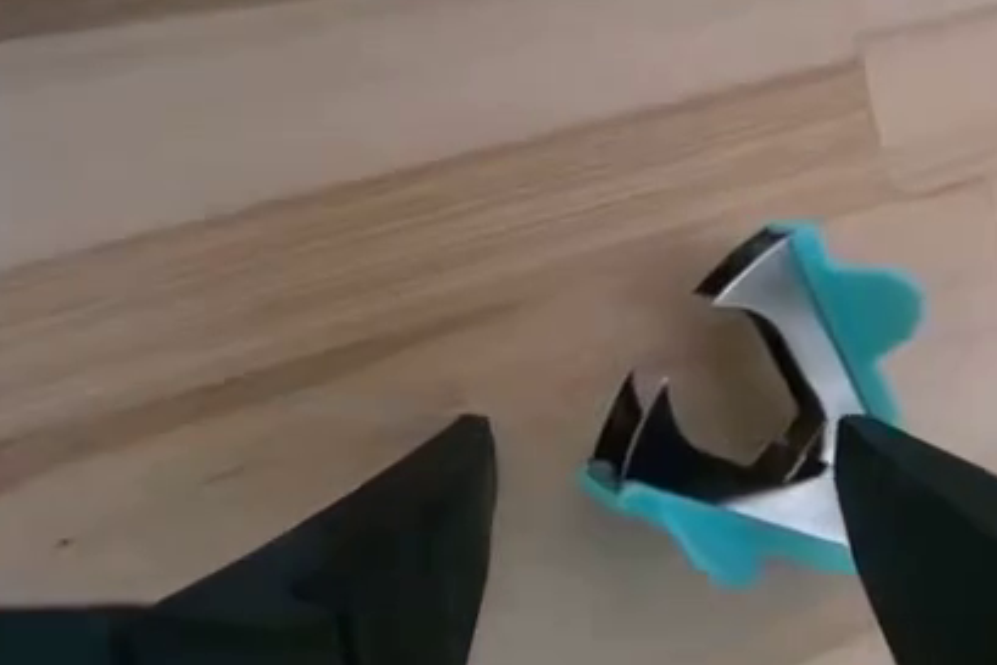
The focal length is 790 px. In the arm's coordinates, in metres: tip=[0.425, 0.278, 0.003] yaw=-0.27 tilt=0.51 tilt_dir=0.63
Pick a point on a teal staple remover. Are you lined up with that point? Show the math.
Teal staple remover: at (744, 515)
Going straight down, the gripper lands at: (673, 456)
Gap right in the picture ≈ 0.011 m
Gap up in the picture ≈ -0.008 m
Picture right, in the arm's axes = (cos(yaw), sin(yaw)) = (cos(-0.27), sin(-0.27)) = (0.964, -0.267)
Picture up, in the arm's axes = (-sin(yaw), cos(yaw)) = (0.267, 0.964)
Move = gap right · picture right + gap up · picture up = 0.011 · (0.964, -0.267) + (-0.008) · (0.267, 0.964) = (0.008, -0.011) m
Target = tip + move = (0.425, 0.278) + (0.008, -0.011) = (0.433, 0.267) m
Distance to move = √(0.008² + (-0.011)²) = 0.014 m
Lined up (within 0.02 m)? 0.014 < 0.02, so yes
